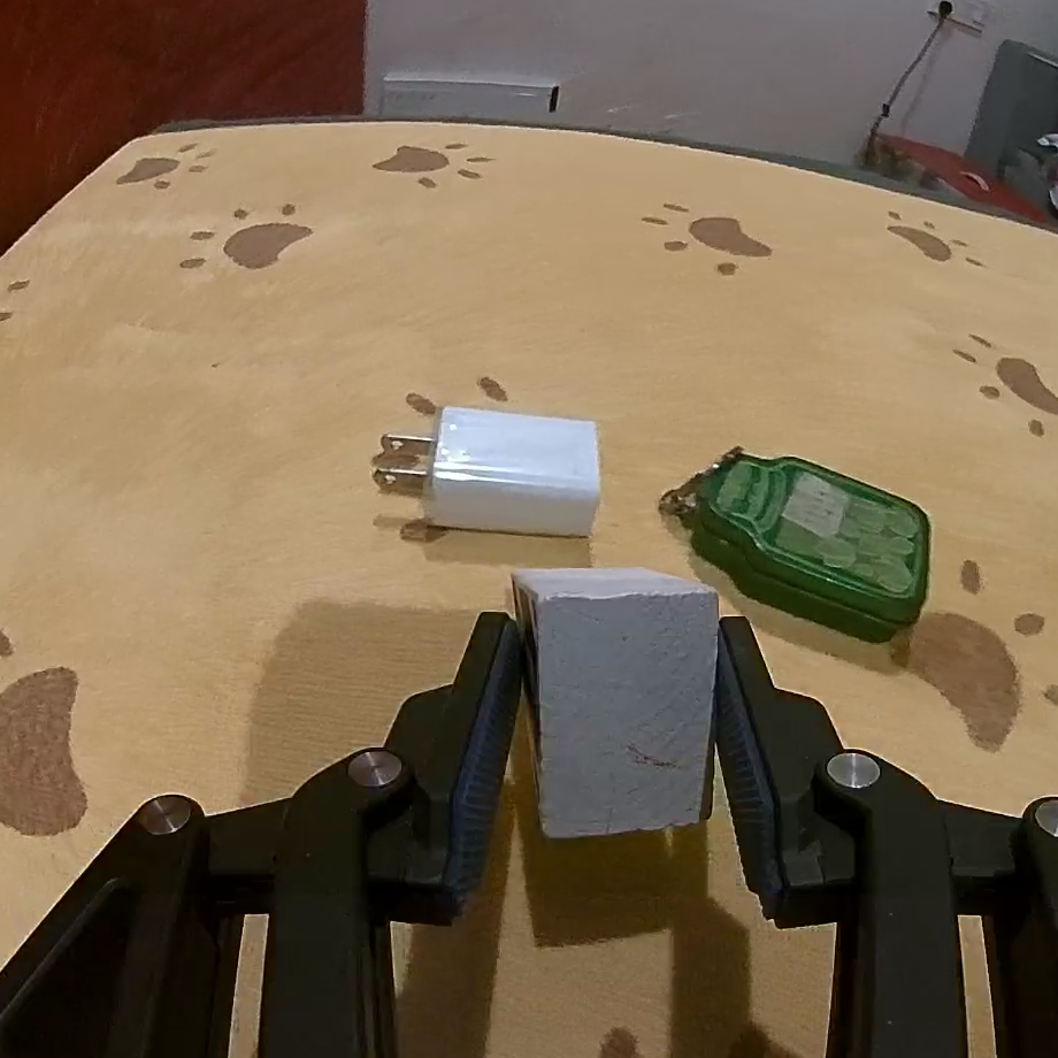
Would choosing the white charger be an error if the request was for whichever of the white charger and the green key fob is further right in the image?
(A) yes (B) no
(A)
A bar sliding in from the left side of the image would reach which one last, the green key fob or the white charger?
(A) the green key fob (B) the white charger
(A)
